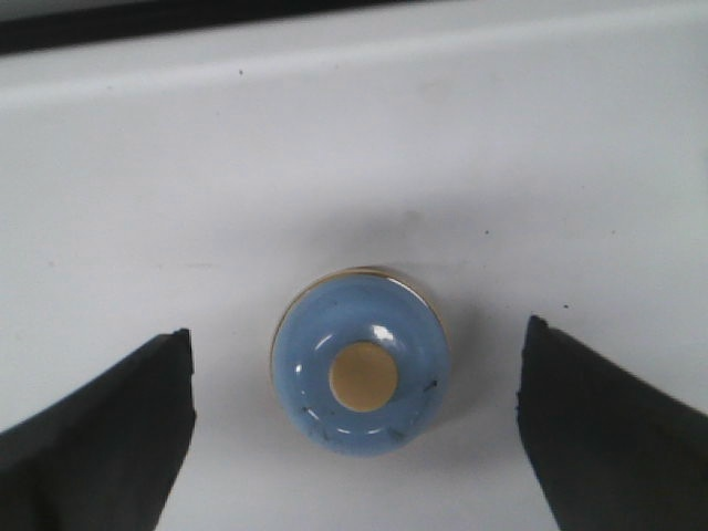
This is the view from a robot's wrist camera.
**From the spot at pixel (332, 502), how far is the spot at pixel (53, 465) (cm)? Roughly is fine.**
15

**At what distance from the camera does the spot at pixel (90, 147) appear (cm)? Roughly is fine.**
21

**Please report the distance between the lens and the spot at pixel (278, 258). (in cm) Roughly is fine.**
21

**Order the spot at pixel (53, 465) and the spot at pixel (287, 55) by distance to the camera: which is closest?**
spot at pixel (53, 465)

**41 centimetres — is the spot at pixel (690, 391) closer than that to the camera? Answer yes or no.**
Yes

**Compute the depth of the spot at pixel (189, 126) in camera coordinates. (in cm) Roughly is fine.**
21

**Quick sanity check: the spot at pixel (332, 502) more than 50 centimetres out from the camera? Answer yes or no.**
No

